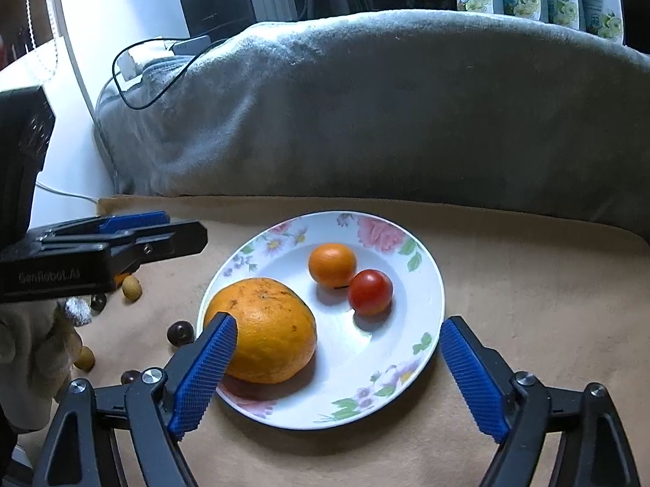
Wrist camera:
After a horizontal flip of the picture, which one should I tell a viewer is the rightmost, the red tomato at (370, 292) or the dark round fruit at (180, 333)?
the dark round fruit
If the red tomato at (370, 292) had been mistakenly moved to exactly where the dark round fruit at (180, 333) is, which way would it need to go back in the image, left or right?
right
